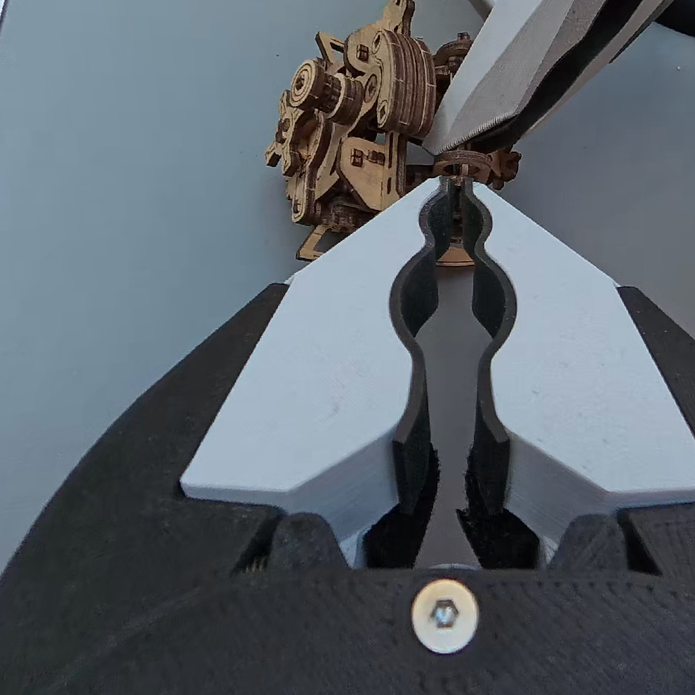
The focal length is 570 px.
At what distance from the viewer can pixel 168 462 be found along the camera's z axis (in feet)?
0.255

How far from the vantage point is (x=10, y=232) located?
17.8 centimetres

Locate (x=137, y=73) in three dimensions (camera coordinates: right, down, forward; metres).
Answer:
(-0.068, -0.093, 0.191)

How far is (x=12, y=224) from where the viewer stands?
0.586 feet

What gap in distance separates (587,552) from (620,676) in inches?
0.47

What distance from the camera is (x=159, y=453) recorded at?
0.259 feet

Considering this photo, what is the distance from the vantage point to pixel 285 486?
7.3 cm

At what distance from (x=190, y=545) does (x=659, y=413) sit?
5.6 centimetres

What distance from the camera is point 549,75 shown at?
0.141 metres

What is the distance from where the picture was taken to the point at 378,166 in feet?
0.480

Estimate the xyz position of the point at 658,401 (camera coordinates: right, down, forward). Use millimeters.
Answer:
(41, 7, 71)

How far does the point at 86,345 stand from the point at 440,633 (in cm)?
14.5

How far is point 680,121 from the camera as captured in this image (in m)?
0.241

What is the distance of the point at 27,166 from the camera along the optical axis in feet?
0.595

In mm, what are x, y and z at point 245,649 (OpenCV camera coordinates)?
(-7, 24, 58)
